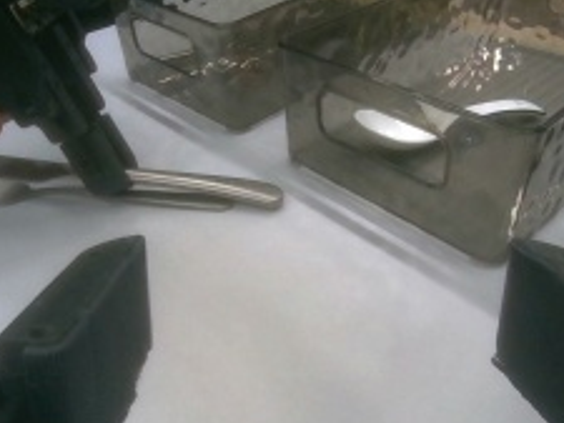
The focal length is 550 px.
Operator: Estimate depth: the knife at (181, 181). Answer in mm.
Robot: Roughly 321 mm from the viewpoint.
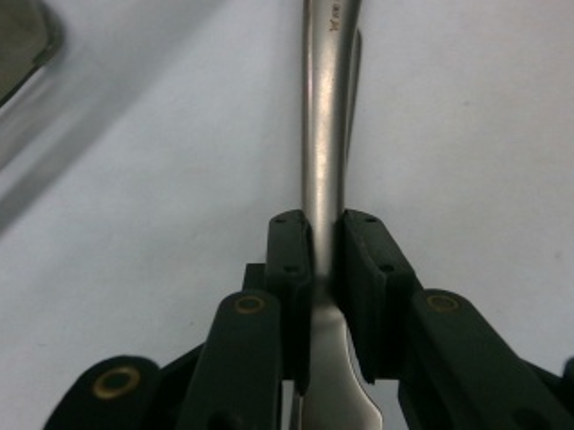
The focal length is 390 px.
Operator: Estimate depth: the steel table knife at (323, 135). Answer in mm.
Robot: Roughly 91 mm from the viewpoint.
